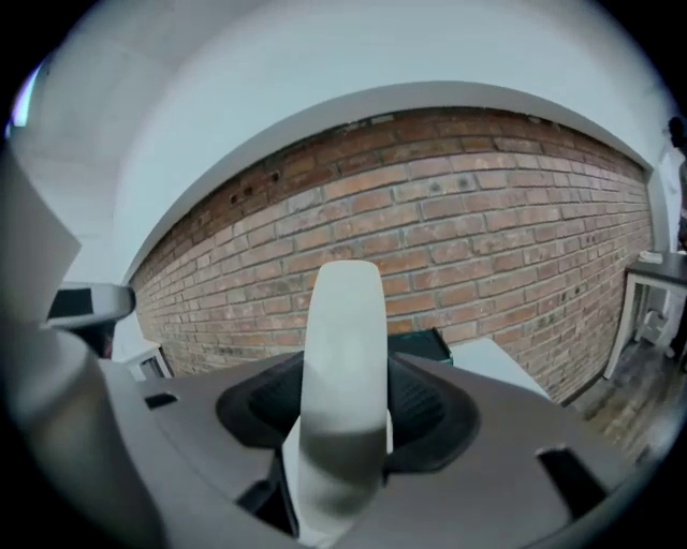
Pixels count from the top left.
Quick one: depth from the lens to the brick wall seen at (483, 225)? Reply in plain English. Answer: 35.9 cm or so.
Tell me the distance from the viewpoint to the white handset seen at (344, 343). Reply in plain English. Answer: It's about 8.7 cm away.
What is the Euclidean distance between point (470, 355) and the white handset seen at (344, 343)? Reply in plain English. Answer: ~46.4 cm
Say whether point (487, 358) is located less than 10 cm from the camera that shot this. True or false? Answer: false
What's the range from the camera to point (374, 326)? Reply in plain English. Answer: It's roughly 9.2 cm from the lens.
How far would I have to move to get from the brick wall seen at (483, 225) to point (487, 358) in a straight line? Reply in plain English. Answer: It comes to 35.5 cm.
